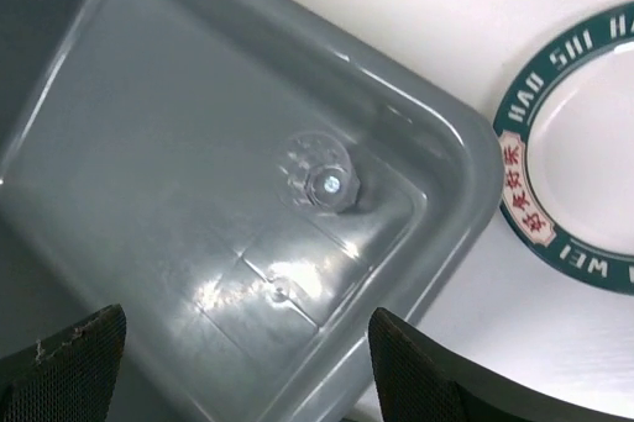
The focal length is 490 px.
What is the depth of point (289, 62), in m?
0.373
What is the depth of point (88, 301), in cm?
51.4
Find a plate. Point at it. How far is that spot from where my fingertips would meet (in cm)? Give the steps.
Where the fingertips would meet: at (245, 316), depth ≈ 14.9 cm
Plate: at (572, 112), depth ≈ 35.1 cm
Ahead = object depth - fingertip depth = 35.1 - 14.9 = 20.2 cm
Right of the fingertips ≈ 23.2 cm
Down from the fingertips ≈ -12.3 cm
Straight-line distance = √(ahead² + right² + down²) = √(20.2² + 23.2² + (-12.3)²) = 33.1 cm
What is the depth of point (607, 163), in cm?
34.4
